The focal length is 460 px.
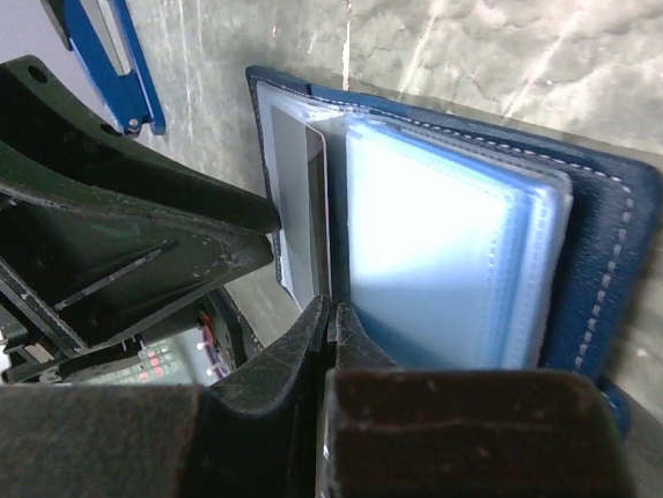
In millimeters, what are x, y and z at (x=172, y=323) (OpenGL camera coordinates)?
(-138, -65, -403)

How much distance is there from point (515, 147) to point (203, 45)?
204 mm

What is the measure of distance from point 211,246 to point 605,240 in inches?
5.29

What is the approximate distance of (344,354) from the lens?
0.092m

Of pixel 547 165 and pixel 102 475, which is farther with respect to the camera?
pixel 547 165

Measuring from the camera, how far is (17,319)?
17.2cm

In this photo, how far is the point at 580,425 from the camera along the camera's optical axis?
3.2 cm

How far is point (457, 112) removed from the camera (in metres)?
0.100

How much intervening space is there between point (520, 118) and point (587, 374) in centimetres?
5.1

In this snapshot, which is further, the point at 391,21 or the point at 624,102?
the point at 391,21

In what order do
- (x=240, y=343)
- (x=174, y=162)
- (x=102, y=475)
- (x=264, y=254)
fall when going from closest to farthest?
(x=102, y=475) → (x=264, y=254) → (x=174, y=162) → (x=240, y=343)

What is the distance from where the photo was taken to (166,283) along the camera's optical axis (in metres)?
0.180

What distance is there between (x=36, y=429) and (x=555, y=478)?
36 millimetres

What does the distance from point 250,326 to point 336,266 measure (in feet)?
0.665

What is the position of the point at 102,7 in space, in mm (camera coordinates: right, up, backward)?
(-191, 201, -383)

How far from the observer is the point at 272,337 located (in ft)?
0.953

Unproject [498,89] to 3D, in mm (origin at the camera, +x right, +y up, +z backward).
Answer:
(33, 31, -88)

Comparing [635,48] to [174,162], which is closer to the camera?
[635,48]

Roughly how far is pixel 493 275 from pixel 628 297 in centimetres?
2.3

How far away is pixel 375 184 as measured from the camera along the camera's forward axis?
0.116 meters

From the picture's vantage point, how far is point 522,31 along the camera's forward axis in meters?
0.080

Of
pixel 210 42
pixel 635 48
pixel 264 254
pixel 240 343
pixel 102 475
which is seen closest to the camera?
pixel 102 475

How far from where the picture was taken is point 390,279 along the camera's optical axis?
0.395 feet
